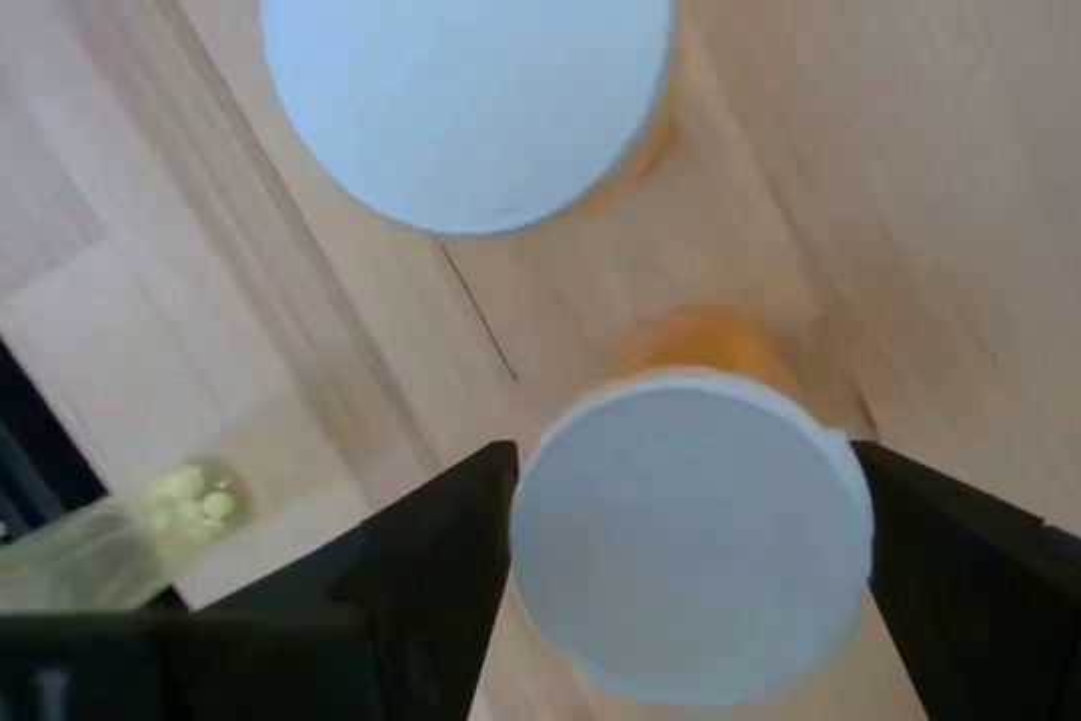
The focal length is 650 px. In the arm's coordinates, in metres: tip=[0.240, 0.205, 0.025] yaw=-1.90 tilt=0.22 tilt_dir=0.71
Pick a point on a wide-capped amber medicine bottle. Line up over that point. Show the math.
Wide-capped amber medicine bottle: at (691, 541)
Going straight down, the gripper lands at: (699, 471)
Error right in the picture ≈ 0.002 m
Error up in the picture ≈ 0.005 m (as if seen from straight overhead; perspective puts the point's pixel below the landing spot)
Picture right, in the arm's axes = (cos(yaw), sin(yaw)) = (cos(-1.90), sin(-1.90)) = (-0.323, -0.946)
Picture up, in the arm's axes = (-sin(yaw), cos(yaw)) = (0.946, -0.323)
Move = error right × picture right + error up × picture up = 0.002 × (-0.323, -0.946) + 0.005 × (0.946, -0.323) = (0.004, -0.004) m
Goal = tip + move = (0.240, 0.205) + (0.004, -0.004) = (0.244, 0.201) m
Distance to move = √(0.004² + (-0.004)²) = 0.006 m
Already lined up (within 0.02 m)? 0.006 < 0.02, so yes
